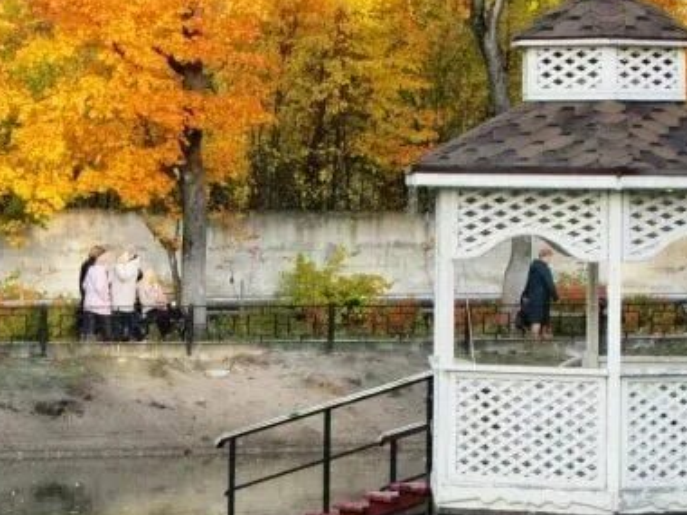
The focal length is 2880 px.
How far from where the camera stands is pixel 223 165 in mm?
50053

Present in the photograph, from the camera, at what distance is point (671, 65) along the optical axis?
78.7ft

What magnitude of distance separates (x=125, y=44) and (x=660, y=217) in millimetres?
23248

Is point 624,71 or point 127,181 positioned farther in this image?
point 127,181

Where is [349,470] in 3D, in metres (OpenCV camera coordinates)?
(0.09, 2.94, 39.68)

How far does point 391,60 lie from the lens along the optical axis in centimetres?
5707

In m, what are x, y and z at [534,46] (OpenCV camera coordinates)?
(1.58, -1.75, 23.98)

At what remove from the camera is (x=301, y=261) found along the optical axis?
53.3 meters

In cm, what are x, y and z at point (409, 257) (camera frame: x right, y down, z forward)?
(134, 0, 5865)

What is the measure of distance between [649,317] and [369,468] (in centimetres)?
1008

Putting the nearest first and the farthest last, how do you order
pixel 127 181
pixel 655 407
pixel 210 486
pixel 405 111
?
1. pixel 655 407
2. pixel 210 486
3. pixel 127 181
4. pixel 405 111

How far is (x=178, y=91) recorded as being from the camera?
46107 mm

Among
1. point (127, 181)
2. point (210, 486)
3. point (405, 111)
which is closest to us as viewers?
point (210, 486)

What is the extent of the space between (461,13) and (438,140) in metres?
2.73

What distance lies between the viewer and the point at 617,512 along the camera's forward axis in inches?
891

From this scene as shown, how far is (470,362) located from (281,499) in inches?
471

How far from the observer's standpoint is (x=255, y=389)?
1727 inches

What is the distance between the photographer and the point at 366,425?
142 ft

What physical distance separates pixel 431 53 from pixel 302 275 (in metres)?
7.93

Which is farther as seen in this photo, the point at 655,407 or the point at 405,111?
the point at 405,111

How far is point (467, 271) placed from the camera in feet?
188

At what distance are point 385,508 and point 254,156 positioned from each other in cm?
3547

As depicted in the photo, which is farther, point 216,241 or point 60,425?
point 216,241
